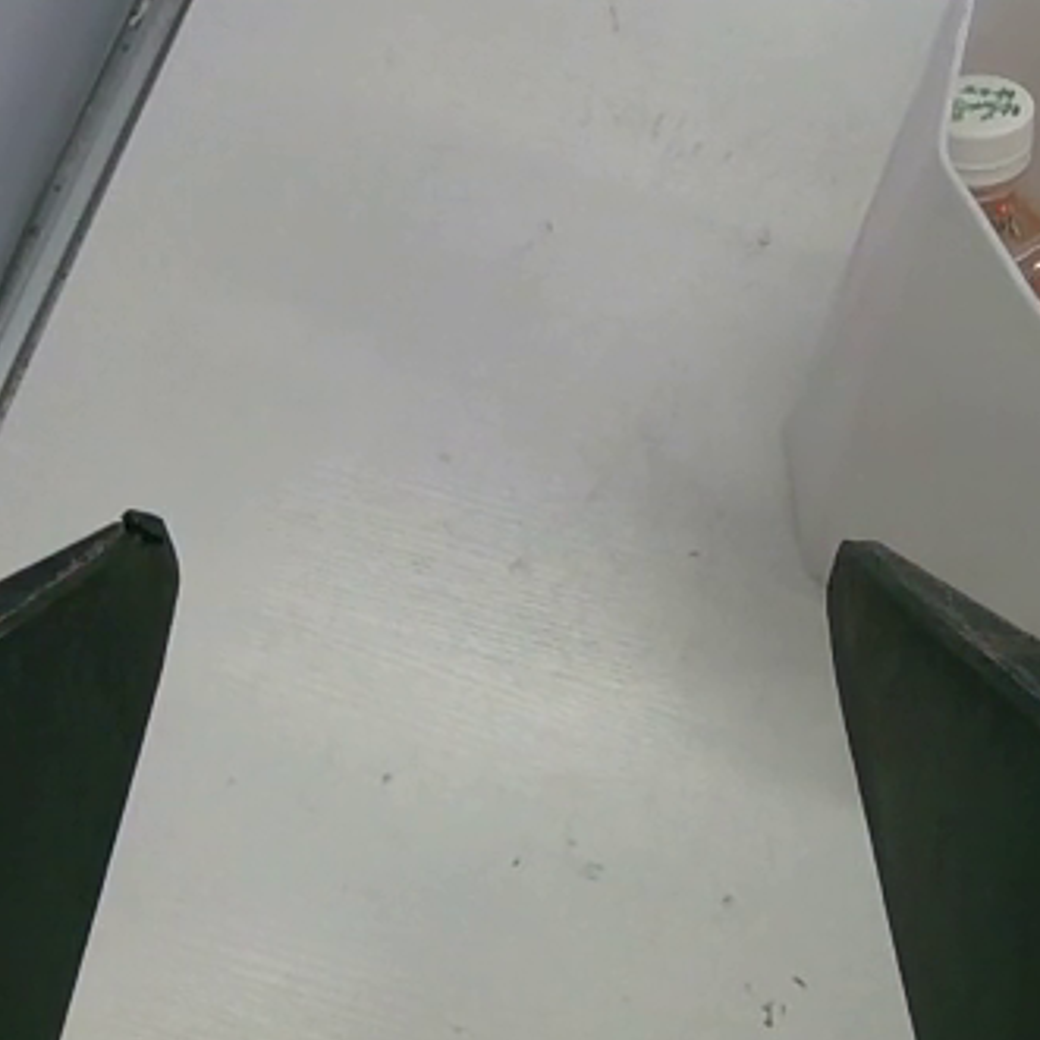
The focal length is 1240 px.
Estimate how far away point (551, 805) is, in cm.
47.4
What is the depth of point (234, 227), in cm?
54.3
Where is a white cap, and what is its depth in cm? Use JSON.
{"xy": [988, 108], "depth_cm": 31.6}
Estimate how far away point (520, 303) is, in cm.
53.6
